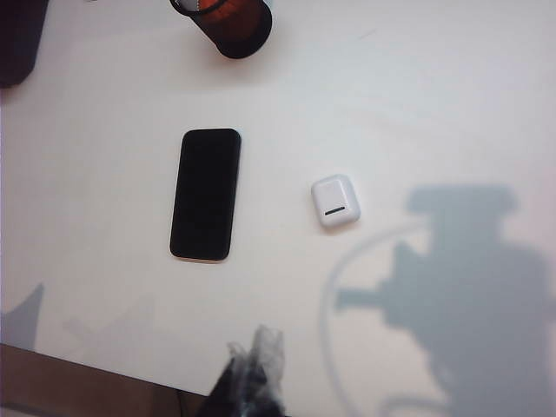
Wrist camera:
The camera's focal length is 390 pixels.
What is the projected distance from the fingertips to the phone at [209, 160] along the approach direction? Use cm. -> 38.7 cm.
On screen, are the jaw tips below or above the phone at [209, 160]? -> Below.
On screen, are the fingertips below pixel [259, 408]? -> No.
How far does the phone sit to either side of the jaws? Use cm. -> Left: 9.1 cm.
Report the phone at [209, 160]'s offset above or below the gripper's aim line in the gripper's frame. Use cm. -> Down: 12.6 cm.
